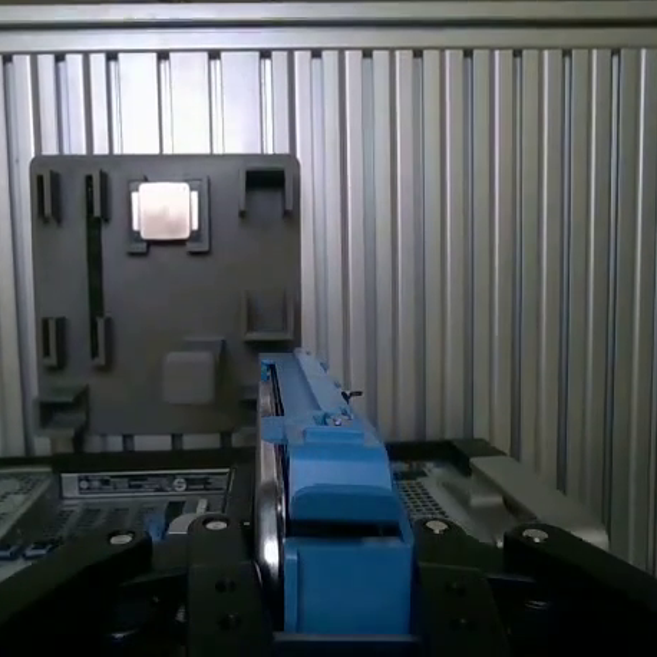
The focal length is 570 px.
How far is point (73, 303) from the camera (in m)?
0.44
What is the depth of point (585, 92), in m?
0.45
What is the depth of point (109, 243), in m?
0.43
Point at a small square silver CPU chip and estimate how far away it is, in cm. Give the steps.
Pixel: (164, 205)
Opposite edges: (132, 211), (197, 211)
Span in the image = 197 − 132 = 65 px
True span ≈ 4.8 cm
Depth = focal length × true span / span in the image = 570 × 4.8 / 65 = 42.1 cm
